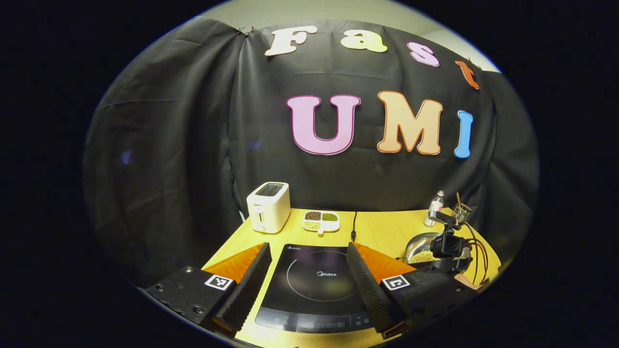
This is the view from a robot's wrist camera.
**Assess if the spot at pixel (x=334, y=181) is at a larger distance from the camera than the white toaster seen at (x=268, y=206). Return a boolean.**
True

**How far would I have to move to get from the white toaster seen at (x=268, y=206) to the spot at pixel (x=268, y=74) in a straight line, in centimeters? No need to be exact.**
68 centimeters.

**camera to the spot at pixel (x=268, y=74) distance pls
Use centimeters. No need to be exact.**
57 centimeters.

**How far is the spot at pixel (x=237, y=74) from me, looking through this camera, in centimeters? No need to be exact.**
59 centimeters.

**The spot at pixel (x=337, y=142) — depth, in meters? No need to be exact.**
0.61 meters.

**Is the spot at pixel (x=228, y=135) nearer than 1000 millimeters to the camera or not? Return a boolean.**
True

